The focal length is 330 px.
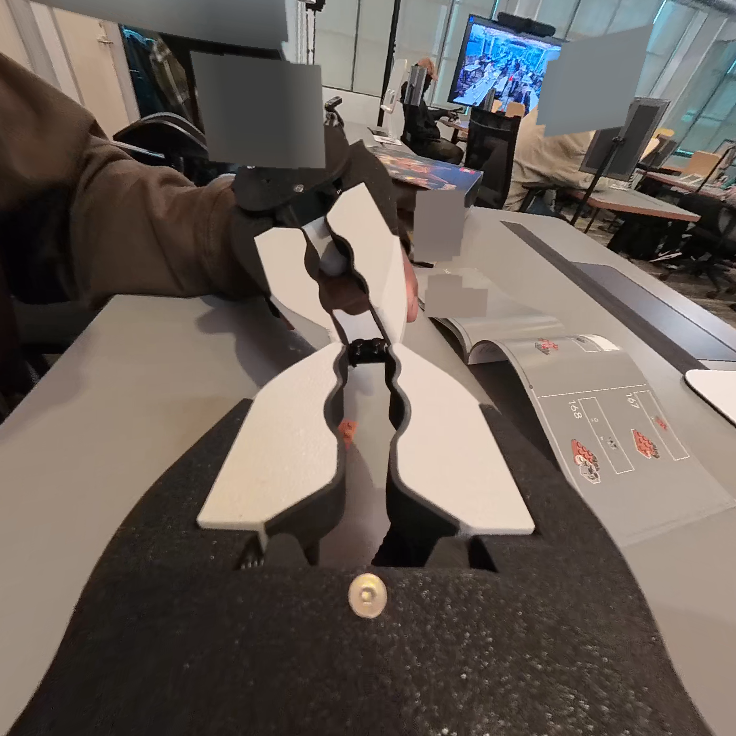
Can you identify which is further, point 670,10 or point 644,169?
point 670,10

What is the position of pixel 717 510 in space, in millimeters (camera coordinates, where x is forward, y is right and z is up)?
(223, 239, -97)

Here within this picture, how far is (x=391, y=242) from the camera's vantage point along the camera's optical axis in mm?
158

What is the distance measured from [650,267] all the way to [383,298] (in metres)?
4.496

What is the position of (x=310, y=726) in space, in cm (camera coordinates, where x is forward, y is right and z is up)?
(3.9, -0.7, -4.2)

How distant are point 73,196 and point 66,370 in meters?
0.157

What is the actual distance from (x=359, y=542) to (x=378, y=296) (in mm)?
128

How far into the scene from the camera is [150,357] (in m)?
0.249

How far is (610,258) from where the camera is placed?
612 millimetres

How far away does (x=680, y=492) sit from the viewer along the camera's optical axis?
0.225 meters

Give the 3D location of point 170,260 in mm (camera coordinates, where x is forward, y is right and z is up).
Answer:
(293, -178, 98)

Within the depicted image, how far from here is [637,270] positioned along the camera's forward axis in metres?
0.580

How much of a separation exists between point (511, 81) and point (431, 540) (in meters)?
6.333

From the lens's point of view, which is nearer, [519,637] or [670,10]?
[519,637]

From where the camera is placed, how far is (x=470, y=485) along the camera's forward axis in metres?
0.072

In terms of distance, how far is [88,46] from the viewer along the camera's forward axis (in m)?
2.538

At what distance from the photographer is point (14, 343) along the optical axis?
0.259 m

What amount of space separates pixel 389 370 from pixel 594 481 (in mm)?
183

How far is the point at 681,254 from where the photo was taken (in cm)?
342.5

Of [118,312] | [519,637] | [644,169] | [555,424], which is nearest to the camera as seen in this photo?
[519,637]

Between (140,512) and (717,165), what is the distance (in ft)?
16.945

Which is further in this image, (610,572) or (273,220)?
(273,220)

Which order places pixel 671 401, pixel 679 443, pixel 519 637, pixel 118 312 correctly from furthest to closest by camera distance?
pixel 671 401, pixel 118 312, pixel 679 443, pixel 519 637
